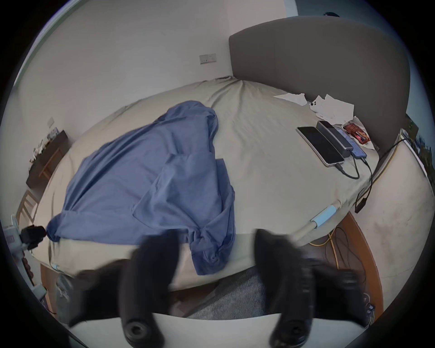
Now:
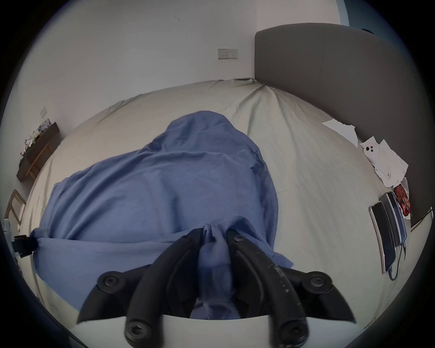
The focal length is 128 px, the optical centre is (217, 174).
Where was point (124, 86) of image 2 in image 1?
[126, 94]
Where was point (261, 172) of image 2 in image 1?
[213, 117]
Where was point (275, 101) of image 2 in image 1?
[240, 88]
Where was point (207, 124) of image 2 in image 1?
[189, 106]
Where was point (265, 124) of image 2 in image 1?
[225, 102]
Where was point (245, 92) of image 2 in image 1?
[220, 86]
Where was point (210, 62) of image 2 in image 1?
[194, 67]
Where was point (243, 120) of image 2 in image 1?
[211, 101]
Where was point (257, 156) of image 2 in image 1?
[212, 113]
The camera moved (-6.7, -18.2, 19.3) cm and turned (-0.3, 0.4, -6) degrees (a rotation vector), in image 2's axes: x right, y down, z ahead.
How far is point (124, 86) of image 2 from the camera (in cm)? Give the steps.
In image 1: (126, 94)
Lens distortion: too large to triangulate
Depth ≈ 74.7 cm
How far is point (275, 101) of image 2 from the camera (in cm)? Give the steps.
In image 1: (240, 88)
Lens distortion: too large to triangulate
Depth ≈ 46.7 cm
